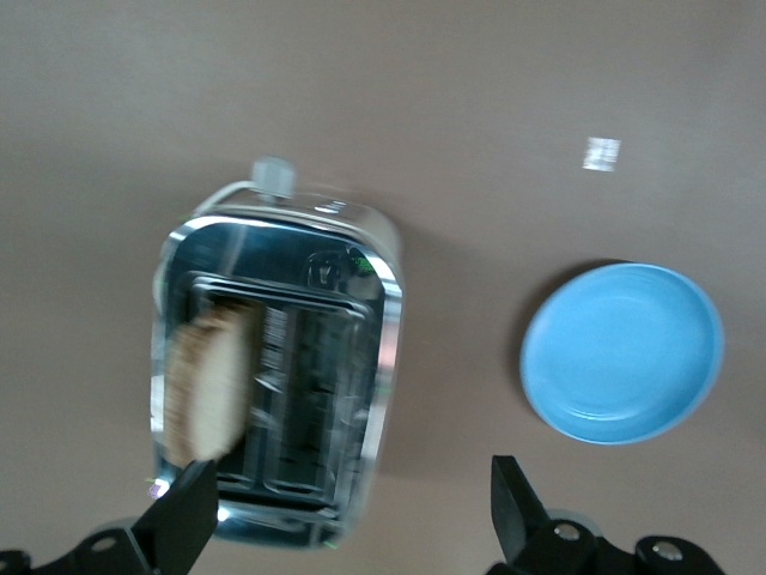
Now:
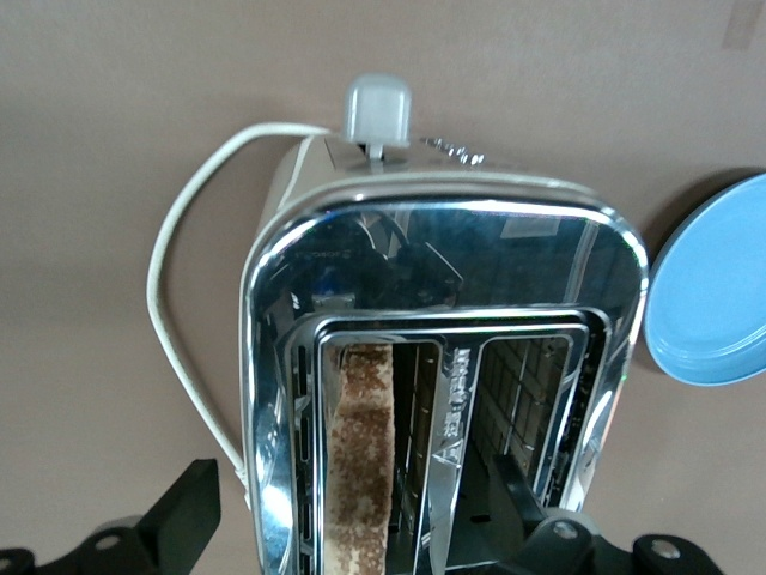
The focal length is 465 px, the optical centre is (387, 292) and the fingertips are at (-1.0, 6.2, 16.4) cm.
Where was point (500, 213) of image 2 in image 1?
[298, 233]
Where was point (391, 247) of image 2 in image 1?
[239, 242]
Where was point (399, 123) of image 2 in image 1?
[282, 184]
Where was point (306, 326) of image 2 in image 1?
[188, 277]
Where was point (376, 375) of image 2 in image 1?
[221, 313]
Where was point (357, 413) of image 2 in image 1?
[201, 327]
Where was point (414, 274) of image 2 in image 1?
[248, 259]
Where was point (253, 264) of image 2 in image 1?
[169, 240]
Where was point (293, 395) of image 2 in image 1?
[178, 316]
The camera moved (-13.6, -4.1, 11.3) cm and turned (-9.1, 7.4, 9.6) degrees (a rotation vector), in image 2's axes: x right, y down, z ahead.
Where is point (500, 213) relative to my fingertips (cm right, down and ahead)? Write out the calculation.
In image 1: (298, 233)
Lens distortion: small
With the camera's turn undone = (298, 233) rotated by (9.1, -7.4, -9.6) degrees = (214, 175)
Parallax in x = 214 − 500 = -286 px
Pixels from centre = 214 − 387 = -173 px
Depth = (focal length × move right − pixels from centre × move ahead) / parallax = (465 × (-13.6) − (-173) × 11.3) / (-286) = (-6324 − (-1954.9)) / (-286) = -4369.1 / (-286) = 15.3 cm
Right of the camera = (x − centre x) × depth / focal length = (500 − 387) × 15.3 / 465 = 3.7 cm
Down from the camera = (y − centre y) × depth / focal length = (213 − 292) × 15.3 / 465 = -2.6 cm
Offset = (right, down, depth) − fingertips = (3.7, -2.6, 15.3) − (-1.0, 6.2, 16.4) = (4.7, -8.8, -1.1) cm
Is that point where the fingertips would close? no
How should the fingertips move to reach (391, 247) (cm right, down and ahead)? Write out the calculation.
In image 1: (239, 242)
Lens distortion: small
With the camera's turn undone = (239, 242) rotated by (9.1, -7.4, -9.6) degrees = (151, 194)
Parallax in x = 151 − 391 = -240 px
Pixels from centre = 151 − 387 = -236 px
Depth = (focal length × move right − pixels from centre × move ahead) / parallax = (465 × (-13.6) − (-236) × 11.3) / (-240) = (-6324 − (-2666.8)) / (-240) = -3657.2 / (-240) = 15.2 cm
Right of the camera = (x − centre x) × depth / focal length = (391 − 387) × 15.2 / 465 = 0.1 cm
Down from the camera = (y − centre y) × depth / focal length = (247 − 292) × 15.2 / 465 = -1.5 cm
Offset = (right, down, depth) − fingertips = (0.1, -1.5, 15.2) − (-1.0, 6.2, 16.4) = (1.1, -7.7, -1.2) cm
Is that point where the fingertips would close? no
